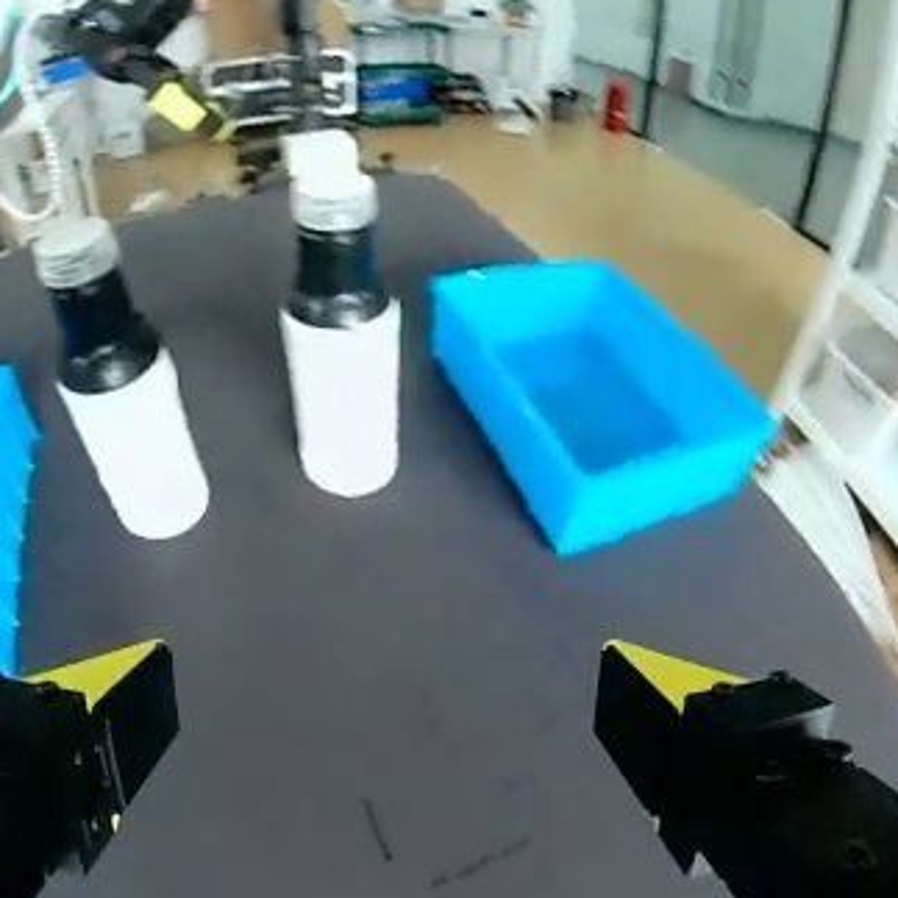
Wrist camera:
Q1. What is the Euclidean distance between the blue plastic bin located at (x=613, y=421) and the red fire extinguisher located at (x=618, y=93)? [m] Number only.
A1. 4.283

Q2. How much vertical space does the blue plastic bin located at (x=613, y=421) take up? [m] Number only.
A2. 0.071

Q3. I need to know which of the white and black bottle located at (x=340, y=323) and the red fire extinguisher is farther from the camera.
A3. red fire extinguisher

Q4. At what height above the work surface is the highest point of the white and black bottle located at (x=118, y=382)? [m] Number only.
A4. 0.196

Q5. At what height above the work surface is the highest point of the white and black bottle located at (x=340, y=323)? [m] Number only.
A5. 0.195

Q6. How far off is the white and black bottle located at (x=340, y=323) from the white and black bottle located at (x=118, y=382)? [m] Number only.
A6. 0.117

